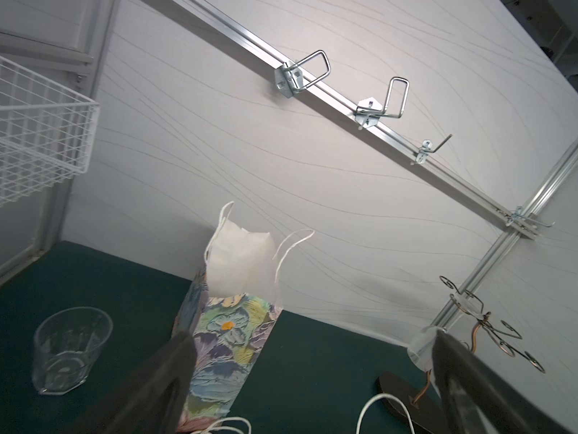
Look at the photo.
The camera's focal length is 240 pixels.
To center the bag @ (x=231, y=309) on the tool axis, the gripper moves 11 cm left and 17 cm down.
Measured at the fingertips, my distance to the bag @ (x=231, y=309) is 27 cm.
